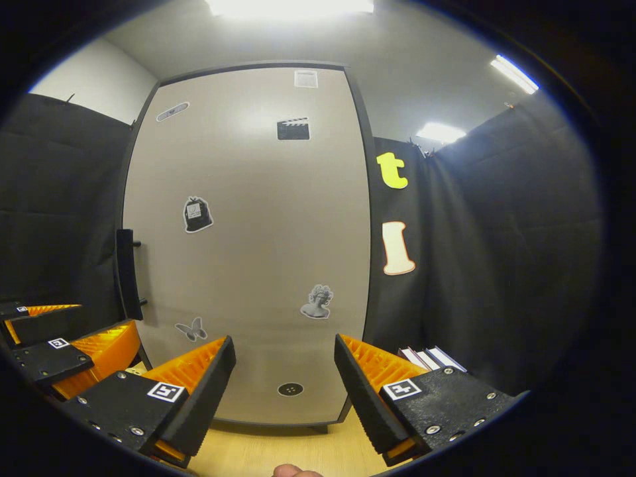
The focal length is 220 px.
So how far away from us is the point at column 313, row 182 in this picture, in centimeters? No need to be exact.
27 cm, roughly.
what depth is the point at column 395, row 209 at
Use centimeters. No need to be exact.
The point at column 395, row 209 sits about 114 cm away.
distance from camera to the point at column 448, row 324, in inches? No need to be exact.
Roughly 29 in from the viewpoint.
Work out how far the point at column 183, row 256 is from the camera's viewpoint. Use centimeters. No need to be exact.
Estimated at 25 cm.
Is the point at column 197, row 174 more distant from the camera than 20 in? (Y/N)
N.
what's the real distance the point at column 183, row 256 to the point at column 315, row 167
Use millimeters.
My estimate is 228 mm.
